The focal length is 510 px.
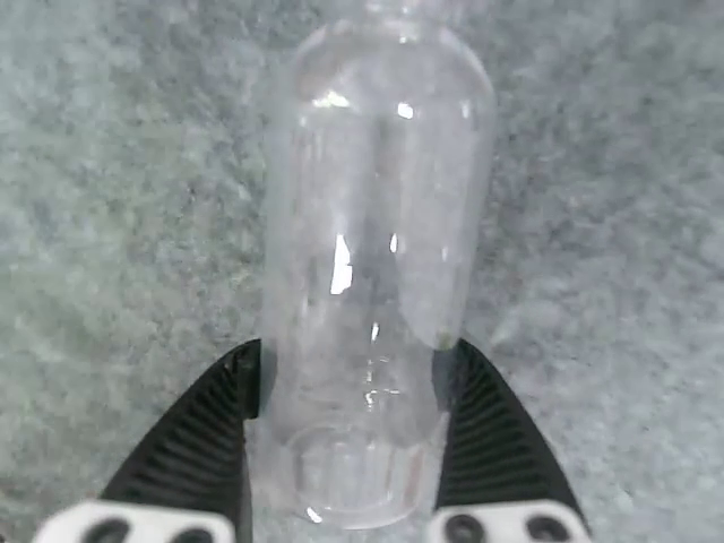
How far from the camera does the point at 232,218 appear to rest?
13.3cm

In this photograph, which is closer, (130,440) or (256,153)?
(256,153)

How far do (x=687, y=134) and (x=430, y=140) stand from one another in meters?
0.067

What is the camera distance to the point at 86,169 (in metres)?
0.128

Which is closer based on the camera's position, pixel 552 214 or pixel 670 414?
pixel 552 214

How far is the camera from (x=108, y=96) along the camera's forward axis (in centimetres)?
12.2

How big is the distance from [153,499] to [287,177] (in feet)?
0.245

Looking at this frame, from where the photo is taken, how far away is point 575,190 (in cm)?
13.2

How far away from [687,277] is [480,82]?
8.1 centimetres

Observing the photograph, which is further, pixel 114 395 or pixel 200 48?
pixel 114 395

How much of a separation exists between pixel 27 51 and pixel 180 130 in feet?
0.126

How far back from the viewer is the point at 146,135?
0.125 metres

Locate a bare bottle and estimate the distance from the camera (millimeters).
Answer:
(380,226), 118 millimeters

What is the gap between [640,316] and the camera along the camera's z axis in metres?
0.147

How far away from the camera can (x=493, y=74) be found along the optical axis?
0.396 feet

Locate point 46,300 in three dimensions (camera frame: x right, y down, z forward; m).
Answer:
(-0.089, 0.008, 0.141)

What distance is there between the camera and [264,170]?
129mm

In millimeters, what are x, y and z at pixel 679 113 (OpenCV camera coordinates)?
(75, -39, 125)
